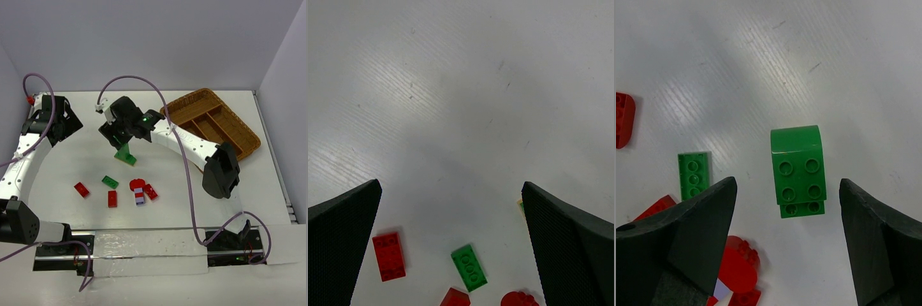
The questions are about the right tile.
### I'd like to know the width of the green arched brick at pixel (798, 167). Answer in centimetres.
Around 3.2 centimetres.

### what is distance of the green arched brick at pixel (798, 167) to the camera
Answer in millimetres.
Around 155 millimetres.

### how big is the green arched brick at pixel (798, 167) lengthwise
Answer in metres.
Around 0.061 metres.

